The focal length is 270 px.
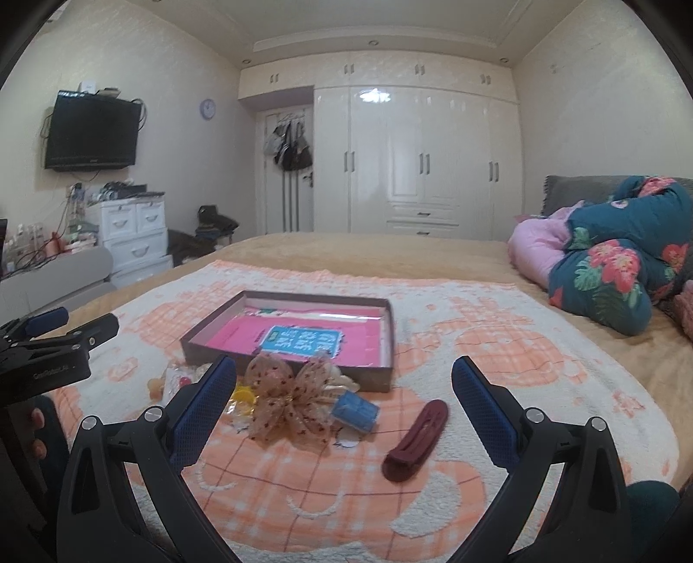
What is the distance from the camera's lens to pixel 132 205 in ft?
3.91

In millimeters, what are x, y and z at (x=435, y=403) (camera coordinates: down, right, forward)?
(129, 99, 258)

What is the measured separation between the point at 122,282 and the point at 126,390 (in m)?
1.38

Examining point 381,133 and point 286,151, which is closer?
point 381,133

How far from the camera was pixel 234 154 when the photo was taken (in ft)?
9.09

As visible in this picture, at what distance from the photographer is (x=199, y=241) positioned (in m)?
1.75

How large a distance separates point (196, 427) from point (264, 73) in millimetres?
3644

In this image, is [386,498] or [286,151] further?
[286,151]

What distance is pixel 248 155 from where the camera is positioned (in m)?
3.09

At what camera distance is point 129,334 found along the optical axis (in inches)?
15.14

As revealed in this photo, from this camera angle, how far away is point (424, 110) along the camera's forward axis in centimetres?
232.8

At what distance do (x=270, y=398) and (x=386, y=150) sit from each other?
282.1 centimetres

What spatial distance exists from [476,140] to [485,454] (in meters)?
3.05

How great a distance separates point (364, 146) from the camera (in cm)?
256.6

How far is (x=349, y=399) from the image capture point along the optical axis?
9.84 inches

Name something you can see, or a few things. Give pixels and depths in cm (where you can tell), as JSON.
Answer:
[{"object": "maroon hair clip", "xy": [418, 439], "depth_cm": 22.0}, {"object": "shallow brown box", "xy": [368, 376], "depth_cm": 30.3}, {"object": "blue clip", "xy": [355, 412], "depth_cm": 23.6}, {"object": "dotted mesh bow", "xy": [288, 401]}]

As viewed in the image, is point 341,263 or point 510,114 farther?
point 510,114

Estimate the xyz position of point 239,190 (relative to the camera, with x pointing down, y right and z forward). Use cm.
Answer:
(-117.9, -130.9, 300.6)
